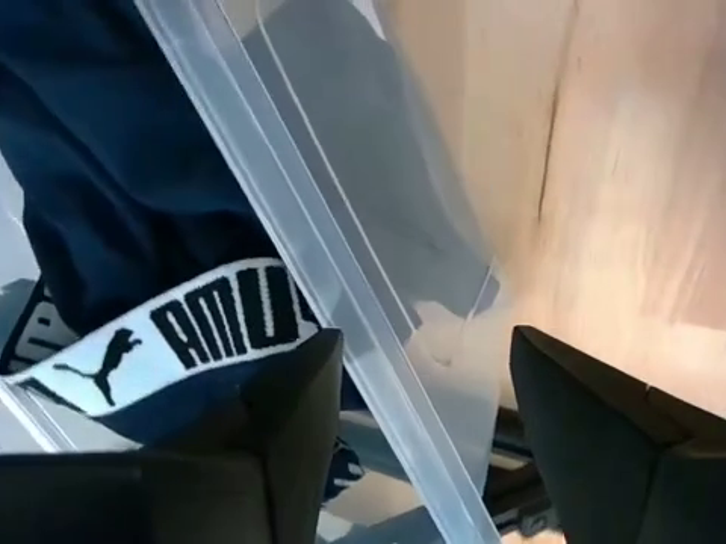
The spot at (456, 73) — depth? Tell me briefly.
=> About 206mm.
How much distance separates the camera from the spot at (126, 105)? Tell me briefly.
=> Roughly 171mm from the viewpoint.
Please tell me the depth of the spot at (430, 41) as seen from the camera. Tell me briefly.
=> 204mm.
